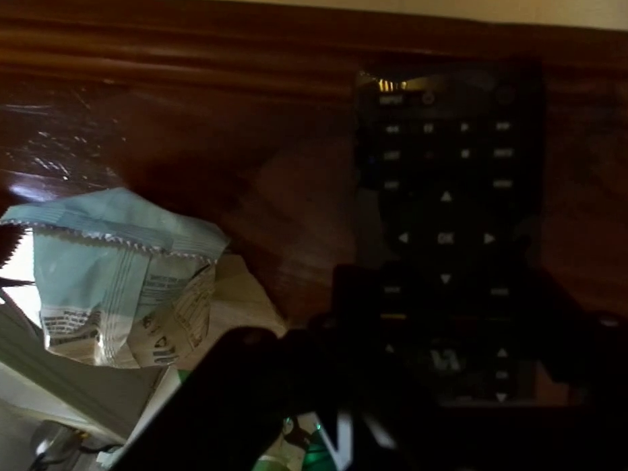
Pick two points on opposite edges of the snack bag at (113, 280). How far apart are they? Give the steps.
Physical span ≈ 8.9 cm
Opposite edges: (38, 294), (218, 263)
Apparent span = √((218 - 38)² + (294 - 263)²) = 183 px
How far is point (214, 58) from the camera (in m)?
0.175
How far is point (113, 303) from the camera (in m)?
0.205
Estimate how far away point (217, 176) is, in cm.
21.9
